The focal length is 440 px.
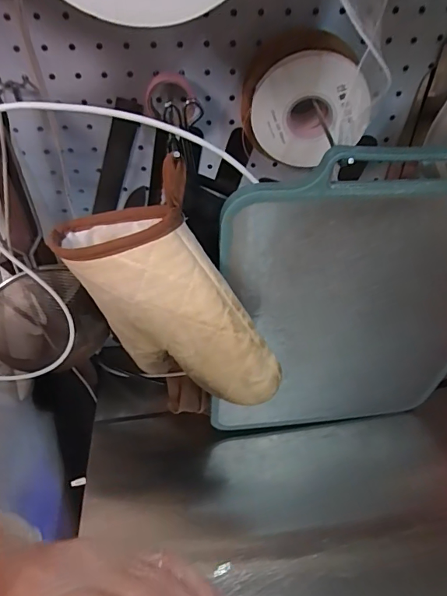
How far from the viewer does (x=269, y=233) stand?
0.342m

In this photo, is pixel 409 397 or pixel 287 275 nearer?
pixel 287 275

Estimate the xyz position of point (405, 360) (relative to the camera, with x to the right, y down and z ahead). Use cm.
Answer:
(20.5, 7.1, 49.4)

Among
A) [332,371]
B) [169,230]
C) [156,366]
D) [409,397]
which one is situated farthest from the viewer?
[409,397]

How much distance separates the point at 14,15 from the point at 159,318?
0.299 m

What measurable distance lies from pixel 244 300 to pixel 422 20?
0.310 meters

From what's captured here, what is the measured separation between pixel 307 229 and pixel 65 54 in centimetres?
28.3

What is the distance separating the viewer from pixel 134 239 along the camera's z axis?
0.314 meters

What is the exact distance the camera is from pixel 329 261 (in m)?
0.371

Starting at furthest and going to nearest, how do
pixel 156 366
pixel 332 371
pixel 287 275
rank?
pixel 332 371 > pixel 156 366 > pixel 287 275

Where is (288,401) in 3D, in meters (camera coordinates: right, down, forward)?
(0.079, 0.125, 0.532)

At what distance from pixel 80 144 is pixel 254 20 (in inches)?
8.45

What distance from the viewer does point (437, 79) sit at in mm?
450

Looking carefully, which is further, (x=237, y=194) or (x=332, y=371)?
(x=332, y=371)

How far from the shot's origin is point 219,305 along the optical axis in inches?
13.52

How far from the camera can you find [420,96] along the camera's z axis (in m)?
0.463

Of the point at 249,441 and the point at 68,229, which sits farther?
the point at 249,441

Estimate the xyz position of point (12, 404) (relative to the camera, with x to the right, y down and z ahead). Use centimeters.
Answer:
(-29.8, 15.0, 61.9)

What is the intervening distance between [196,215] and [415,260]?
0.198 m

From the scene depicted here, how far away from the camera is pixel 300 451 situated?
2.024ft

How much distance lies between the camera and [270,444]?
600 millimetres

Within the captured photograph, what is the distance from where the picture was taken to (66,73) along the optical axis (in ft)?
1.390

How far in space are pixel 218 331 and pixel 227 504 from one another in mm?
416
